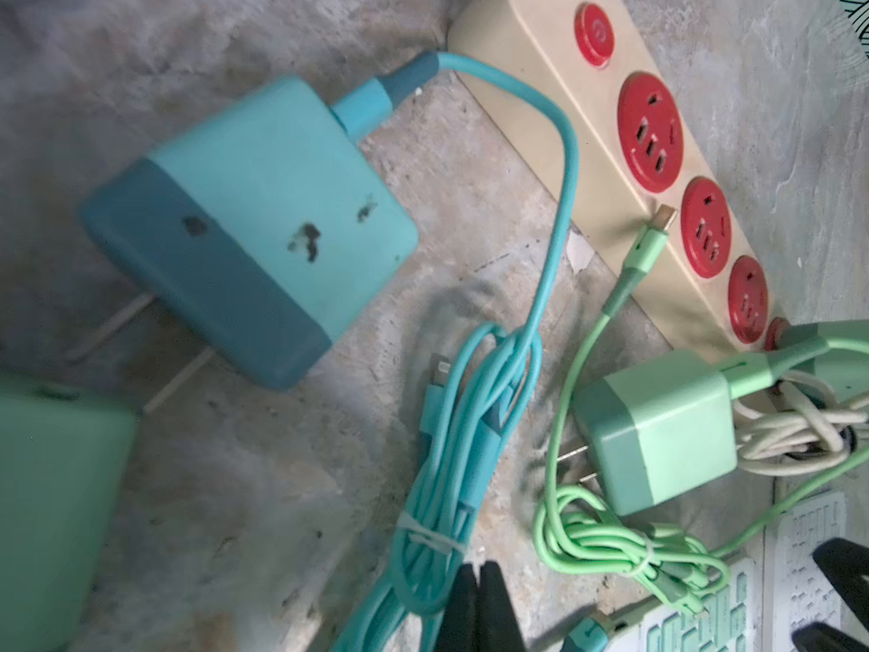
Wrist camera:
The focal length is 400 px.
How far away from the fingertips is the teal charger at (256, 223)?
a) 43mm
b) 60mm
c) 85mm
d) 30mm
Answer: c
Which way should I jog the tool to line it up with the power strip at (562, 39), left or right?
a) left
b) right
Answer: b
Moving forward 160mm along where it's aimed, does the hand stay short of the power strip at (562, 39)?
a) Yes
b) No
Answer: b
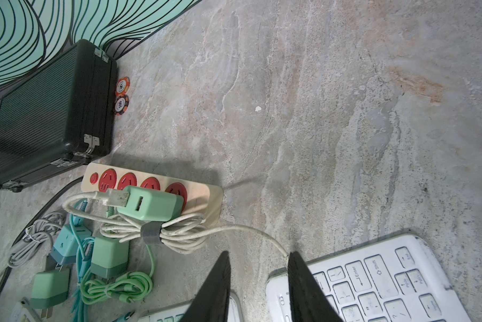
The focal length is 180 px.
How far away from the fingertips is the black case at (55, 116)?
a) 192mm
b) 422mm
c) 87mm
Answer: b
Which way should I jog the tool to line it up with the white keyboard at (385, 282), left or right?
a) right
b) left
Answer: a
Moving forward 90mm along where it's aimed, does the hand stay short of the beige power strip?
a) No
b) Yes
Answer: b
